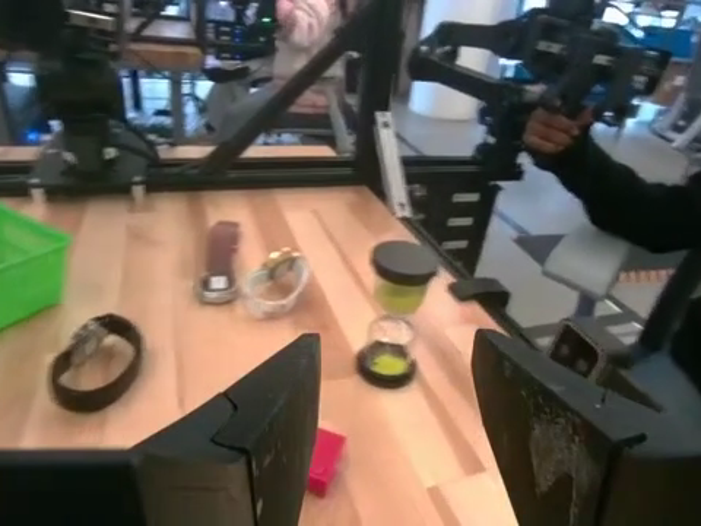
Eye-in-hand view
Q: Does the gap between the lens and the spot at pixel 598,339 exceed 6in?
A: Yes
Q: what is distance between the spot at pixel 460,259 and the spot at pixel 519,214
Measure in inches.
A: 83.2in
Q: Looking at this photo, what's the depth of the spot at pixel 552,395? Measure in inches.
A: 2.8in
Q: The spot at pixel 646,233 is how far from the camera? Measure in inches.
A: 25.6in
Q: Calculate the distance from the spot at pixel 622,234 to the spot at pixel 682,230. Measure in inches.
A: 2.8in
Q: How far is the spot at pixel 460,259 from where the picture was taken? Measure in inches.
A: 32.1in
